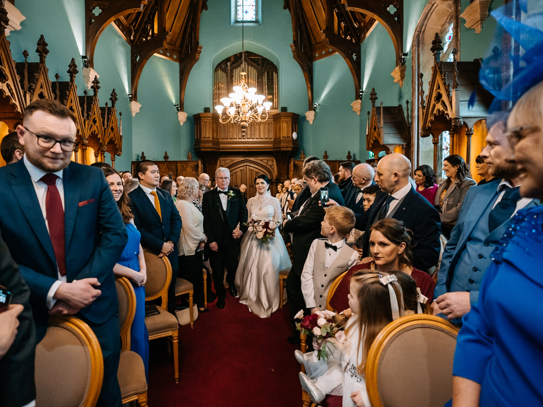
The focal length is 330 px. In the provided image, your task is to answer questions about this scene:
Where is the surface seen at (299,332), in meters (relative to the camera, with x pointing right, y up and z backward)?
(0.28, -1.32, -3.35)

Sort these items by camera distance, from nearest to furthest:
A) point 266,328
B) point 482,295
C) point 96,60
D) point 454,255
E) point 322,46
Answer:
point 482,295 → point 454,255 → point 266,328 → point 96,60 → point 322,46

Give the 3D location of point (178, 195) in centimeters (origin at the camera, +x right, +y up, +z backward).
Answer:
(-119, 11, -414)

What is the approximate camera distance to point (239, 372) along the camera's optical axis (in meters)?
2.85

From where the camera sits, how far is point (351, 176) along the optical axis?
5.23 metres

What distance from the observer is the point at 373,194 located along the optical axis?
345 cm

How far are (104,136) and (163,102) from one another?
5738mm

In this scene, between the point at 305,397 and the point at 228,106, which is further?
the point at 228,106

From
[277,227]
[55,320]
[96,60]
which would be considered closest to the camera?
[55,320]

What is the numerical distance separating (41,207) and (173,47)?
1222 centimetres

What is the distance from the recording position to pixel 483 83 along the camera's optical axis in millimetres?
850

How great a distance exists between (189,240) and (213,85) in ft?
33.9

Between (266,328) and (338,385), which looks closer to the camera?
(338,385)

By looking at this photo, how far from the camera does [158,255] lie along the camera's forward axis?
2991 mm

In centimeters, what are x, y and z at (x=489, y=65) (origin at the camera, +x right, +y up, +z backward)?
(54, 34, -83)

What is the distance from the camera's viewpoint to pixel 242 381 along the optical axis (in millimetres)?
2713

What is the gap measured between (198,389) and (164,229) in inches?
61.2

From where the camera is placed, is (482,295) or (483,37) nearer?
(482,295)

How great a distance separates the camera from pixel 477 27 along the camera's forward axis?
16.2 ft

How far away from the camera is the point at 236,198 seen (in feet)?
15.1

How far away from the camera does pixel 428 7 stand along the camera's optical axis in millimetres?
6417

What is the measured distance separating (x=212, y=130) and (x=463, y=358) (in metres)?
12.0

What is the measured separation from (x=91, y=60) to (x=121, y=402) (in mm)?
8237
